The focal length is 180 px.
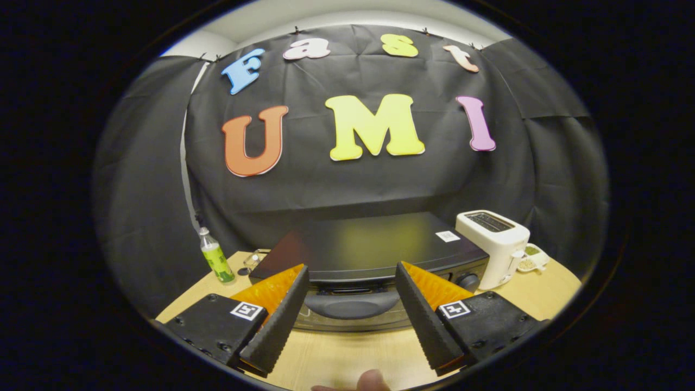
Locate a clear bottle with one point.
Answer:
(215, 256)

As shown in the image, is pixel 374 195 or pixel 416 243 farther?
pixel 374 195

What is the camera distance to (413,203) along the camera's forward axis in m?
0.586

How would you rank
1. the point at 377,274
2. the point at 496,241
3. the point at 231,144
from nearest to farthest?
the point at 377,274
the point at 496,241
the point at 231,144

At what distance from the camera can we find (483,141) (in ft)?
1.764

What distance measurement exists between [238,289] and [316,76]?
0.911 metres

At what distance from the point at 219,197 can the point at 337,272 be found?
658 millimetres

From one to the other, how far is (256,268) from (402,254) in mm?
205

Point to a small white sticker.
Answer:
(447, 236)

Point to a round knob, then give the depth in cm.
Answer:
(467,281), 16.5 cm

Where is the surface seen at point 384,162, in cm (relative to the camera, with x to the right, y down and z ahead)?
(11.0, -14.1, 57.7)

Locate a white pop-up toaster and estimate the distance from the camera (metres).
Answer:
[497, 244], 0.235 metres

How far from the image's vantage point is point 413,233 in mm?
285

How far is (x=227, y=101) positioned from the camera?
518mm

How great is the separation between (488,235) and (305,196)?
21.45 inches

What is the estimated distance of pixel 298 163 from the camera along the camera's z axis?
56.9cm

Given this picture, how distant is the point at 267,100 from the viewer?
54.1 cm

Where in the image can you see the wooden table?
[336, 358]

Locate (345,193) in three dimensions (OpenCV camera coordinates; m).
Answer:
(-0.023, -0.020, 0.581)

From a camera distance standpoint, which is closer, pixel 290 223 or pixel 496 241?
pixel 496 241

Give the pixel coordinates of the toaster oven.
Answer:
[374,247]

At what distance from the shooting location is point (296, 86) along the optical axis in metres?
0.541

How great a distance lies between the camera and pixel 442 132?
562mm
